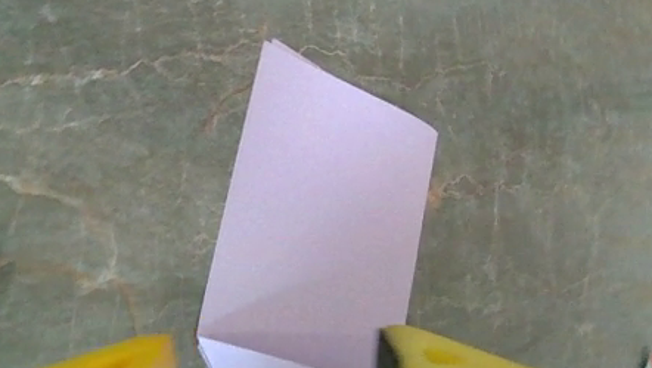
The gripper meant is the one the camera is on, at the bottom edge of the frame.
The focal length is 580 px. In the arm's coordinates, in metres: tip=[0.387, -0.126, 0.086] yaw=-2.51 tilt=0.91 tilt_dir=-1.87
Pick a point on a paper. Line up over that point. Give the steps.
Paper: pixel (326, 200)
Spot straight below the gripper: (70, 293)
Error right in the image ≈ 0.097 m
Error up in the image ≈ 0.019 m
Image right, in the arm's axes = (cos(yaw), sin(yaw)) = (cos(-2.51), sin(-2.51)) = (-0.807, -0.590)
Image up, in the arm's axes = (-sin(yaw), cos(yaw)) = (0.590, -0.807)
Move = error right · image right + error up · image up = 0.097 · (-0.807, -0.590) + 0.019 · (0.590, -0.807) = (-0.067, -0.073) m
New position = tip + move = (0.387, -0.126) + (-0.067, -0.073) = (0.320, -0.199) m
Distance to move = √((-0.067)² + (-0.073)²) = 0.099 m
Already lined up (within 0.02 m)? 0.099 ≥ 0.02, so no
